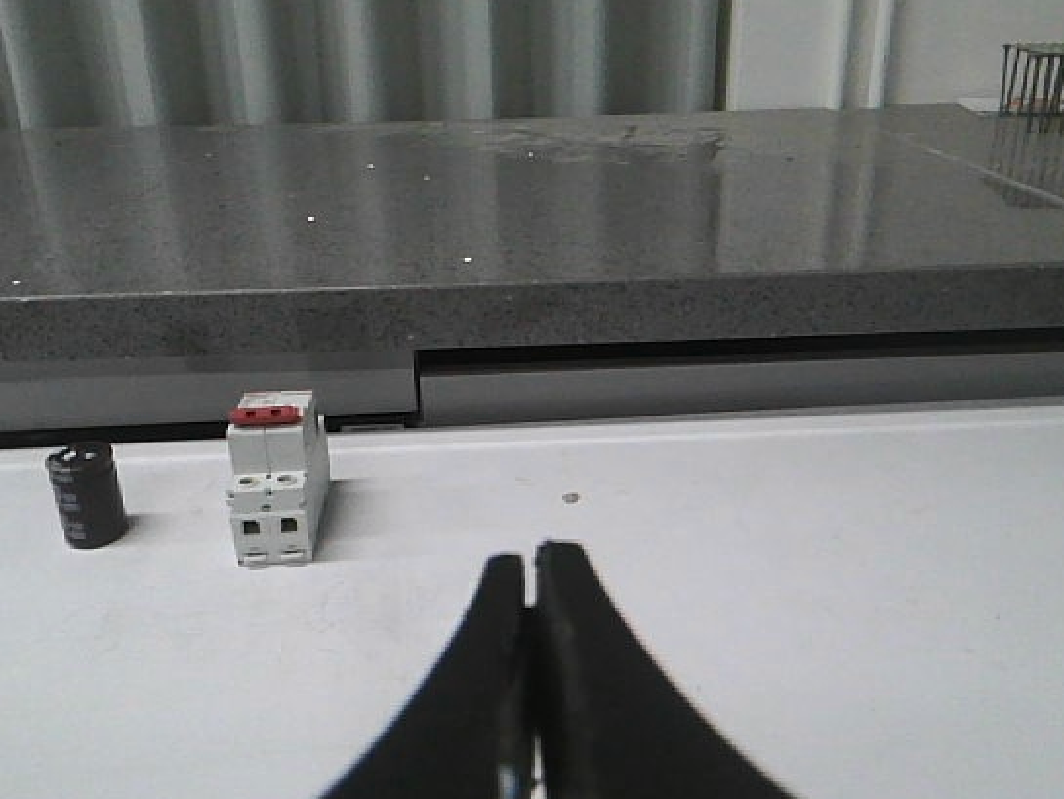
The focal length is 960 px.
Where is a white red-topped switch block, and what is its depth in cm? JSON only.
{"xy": [278, 440], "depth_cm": 45.2}
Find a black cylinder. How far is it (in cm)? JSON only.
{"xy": [82, 469], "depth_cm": 46.3}
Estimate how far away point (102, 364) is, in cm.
56.1
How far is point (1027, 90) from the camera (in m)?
1.08
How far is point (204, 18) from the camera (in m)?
1.04
